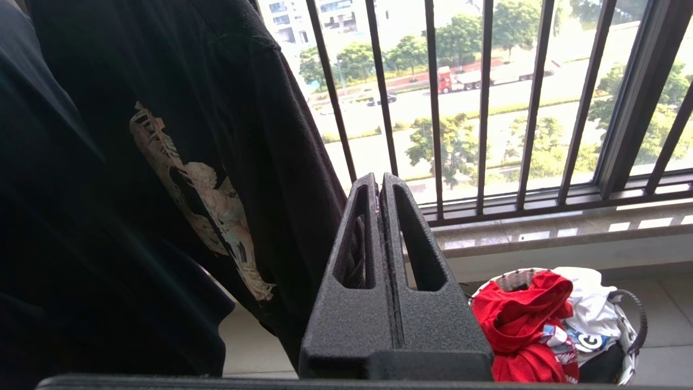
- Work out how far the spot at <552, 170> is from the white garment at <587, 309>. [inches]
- 17.3in
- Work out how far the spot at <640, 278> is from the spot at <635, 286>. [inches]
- 1.6in
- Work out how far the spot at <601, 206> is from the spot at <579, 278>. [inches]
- 14.2in
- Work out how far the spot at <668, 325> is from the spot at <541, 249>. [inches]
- 17.7in
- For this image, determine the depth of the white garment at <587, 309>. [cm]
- 83.7cm
